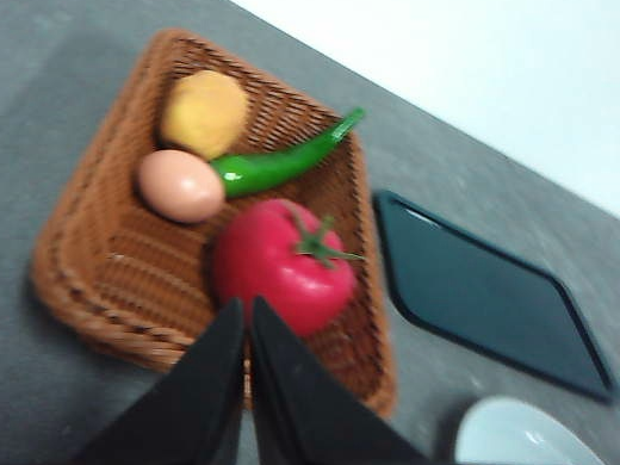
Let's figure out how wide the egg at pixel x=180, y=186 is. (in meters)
That'd be about 0.058 m.
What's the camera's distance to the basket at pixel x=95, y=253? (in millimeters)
Maybe 301 mm.
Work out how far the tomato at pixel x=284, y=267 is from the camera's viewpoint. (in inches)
Around 11.4 in.
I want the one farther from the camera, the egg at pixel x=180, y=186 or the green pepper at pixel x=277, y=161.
The green pepper lies farther out.
